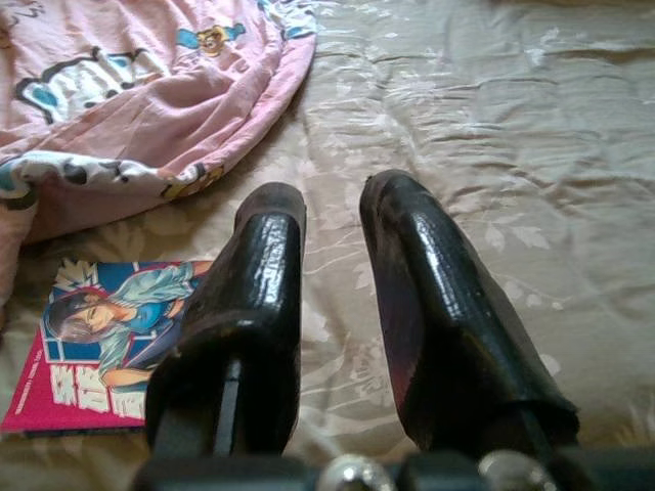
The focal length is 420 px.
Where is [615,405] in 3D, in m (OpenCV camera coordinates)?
(0.250, 0.144, 0.352)

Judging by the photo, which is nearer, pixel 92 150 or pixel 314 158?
pixel 92 150

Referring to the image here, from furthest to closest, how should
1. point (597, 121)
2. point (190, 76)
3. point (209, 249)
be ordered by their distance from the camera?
point (597, 121), point (190, 76), point (209, 249)

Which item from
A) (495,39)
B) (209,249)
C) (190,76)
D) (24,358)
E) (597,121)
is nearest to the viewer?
(24,358)

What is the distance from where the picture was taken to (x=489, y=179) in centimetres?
50.9

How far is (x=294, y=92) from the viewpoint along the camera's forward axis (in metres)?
0.56

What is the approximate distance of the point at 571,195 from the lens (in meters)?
0.50

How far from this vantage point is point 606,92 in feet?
2.15

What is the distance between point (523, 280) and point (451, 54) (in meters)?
0.45

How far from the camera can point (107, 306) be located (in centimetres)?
35.5

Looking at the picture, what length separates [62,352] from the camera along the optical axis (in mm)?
328

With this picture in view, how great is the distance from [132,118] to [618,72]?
76.5cm

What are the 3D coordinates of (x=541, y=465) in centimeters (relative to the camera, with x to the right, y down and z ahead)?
(3.1, 3.3, 5.9)

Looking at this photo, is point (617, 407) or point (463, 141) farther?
point (463, 141)

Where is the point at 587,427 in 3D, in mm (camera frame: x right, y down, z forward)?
(222, 160, 345)

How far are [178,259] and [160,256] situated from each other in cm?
1.9

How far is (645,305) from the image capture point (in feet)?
1.34

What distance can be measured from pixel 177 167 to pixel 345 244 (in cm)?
20.4

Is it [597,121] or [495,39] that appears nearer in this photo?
[597,121]

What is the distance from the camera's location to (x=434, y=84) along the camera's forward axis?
632 mm

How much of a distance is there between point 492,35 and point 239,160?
1.808ft

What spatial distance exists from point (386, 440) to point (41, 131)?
48.6 centimetres

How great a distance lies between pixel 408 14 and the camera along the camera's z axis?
0.76 m
